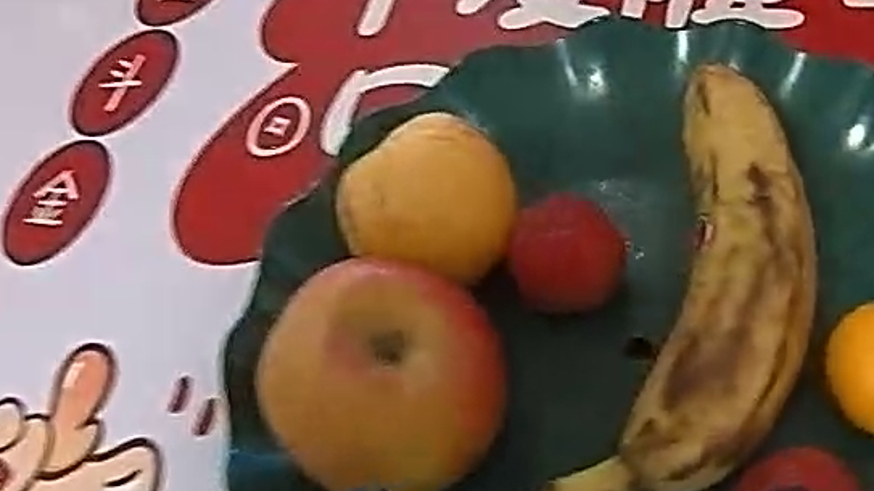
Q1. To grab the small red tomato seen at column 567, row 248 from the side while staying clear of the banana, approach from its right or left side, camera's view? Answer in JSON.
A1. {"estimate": "left"}

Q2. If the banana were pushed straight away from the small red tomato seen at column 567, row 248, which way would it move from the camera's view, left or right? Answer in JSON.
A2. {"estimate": "right"}

